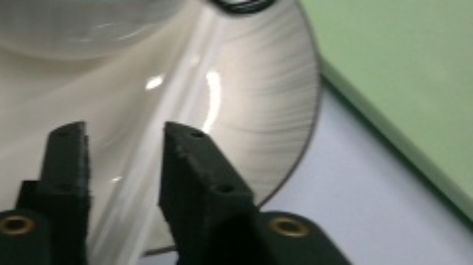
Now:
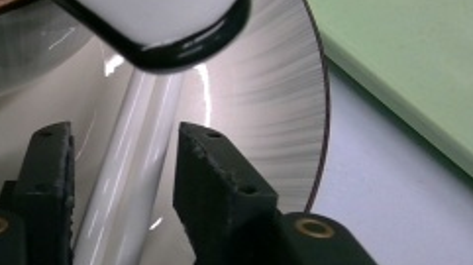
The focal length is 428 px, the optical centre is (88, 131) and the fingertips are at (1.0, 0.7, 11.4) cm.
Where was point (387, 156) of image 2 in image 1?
[362, 151]
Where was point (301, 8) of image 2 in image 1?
[304, 33]
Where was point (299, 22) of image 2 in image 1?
[302, 42]
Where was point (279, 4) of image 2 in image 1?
[289, 30]
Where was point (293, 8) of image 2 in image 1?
[298, 33]
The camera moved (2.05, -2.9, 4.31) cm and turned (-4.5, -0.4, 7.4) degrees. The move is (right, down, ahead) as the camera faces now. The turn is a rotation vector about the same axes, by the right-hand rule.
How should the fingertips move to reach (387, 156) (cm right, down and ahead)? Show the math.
Same point in image 1: (362, 151)
Lens distortion: small
With the camera's turn undone = (362, 151) rotated by (4.5, 0.4, -7.4) degrees = (365, 82)
Shift in y = 82 − 156 = -74 px
Pixels from centre = 82 − 131 = -49 px
Depth = (focal length × move down − pixels from centre × move ahead) ÷ shift = (428 × (-2.9) − (-49) × 4.31) ÷ (-74) = (-1241.2 − (-211.19)) ÷ (-74) = -1030.01 ÷ (-74) = 13.9 cm
Right of the camera = (x − centre x) × depth ÷ focal length = (387 − 88) × 13.9 ÷ 428 = 9.7 cm
Down from the camera = (y − centre y) × depth ÷ focal length = (156 − 131) × 13.9 ÷ 428 = 0.8 cm
From the fingertips = (right, down, depth) − fingertips = (9.7, 0.8, 13.9) − (1.0, 0.7, 11.4) = (8.7, 0.1, 2.5) cm
Would the fingertips close on that exact spot? no
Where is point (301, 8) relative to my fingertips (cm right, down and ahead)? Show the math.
Same point in image 1: (304, 33)
Lens distortion: small
With the camera's turn undone = (304, 33) rotated by (4.5, 0.4, -7.4) degrees = (296, -32)
Shift in y = -32 − 8 = -40 px
Pixels from centre = -32 − 131 = -163 px
Depth = (focal length × move down − pixels from centre × move ahead) ÷ shift = (428 × (-2.9) − (-163) × 4.31) ÷ (-40) = (-1241.2 − (-702.53)) ÷ (-40) = -538.67 ÷ (-40) = 13.5 cm
Right of the camera = (x − centre x) × depth ÷ focal length = (301 − 88) × 13.5 ÷ 428 = 6.7 cm
Down from the camera = (y − centre y) × depth ÷ focal length = (8 − 131) × 13.5 ÷ 428 = -3.9 cm
From the fingertips = (right, down, depth) − fingertips = (6.7, -3.9, 13.5) − (1.0, 0.7, 11.4) = (5.7, -4.6, 2.1) cm
Would the fingertips close on that exact spot? no
